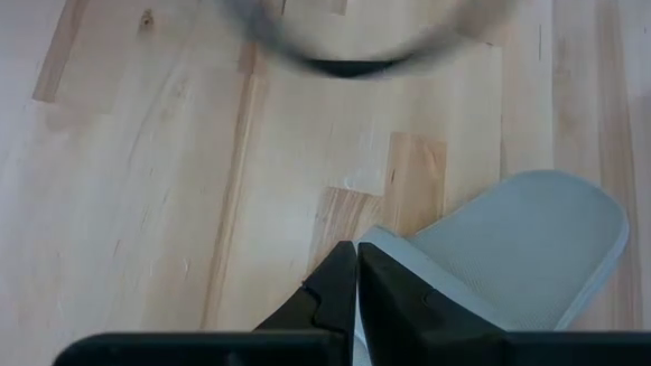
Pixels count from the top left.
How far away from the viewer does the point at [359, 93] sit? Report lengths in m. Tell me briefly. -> Relative to the camera, the point at [359, 93] sits at a depth of 0.251 meters.
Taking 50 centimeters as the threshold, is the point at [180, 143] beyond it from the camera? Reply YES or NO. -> NO.
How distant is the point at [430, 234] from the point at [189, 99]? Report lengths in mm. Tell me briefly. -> Between the point at [189, 99] and the point at [430, 234], the distance is 170 millimeters.
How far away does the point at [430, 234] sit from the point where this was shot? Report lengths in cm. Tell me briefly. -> The point at [430, 234] lies at roughly 22.4 centimeters from the camera.
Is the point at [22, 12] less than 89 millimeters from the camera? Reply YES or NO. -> NO.
